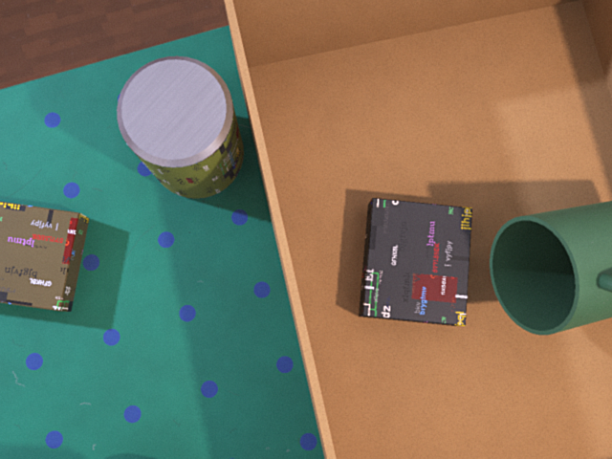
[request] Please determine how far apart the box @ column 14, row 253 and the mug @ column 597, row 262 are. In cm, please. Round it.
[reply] The real-world distance between the box @ column 14, row 253 and the mug @ column 597, row 262 is approximately 40 cm.
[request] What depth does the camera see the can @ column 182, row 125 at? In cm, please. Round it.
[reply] Along the camera's viewing axis, the can @ column 182, row 125 is 42 cm out.
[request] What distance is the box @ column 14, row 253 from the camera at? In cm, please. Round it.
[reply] The distance between the camera and the box @ column 14, row 253 comes out to 48 cm.
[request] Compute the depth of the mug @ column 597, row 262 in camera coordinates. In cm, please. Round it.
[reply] From the lens, the mug @ column 597, row 262 is about 41 cm away.
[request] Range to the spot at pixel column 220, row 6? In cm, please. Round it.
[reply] Along the camera's viewing axis, the spot at pixel column 220, row 6 is 153 cm out.
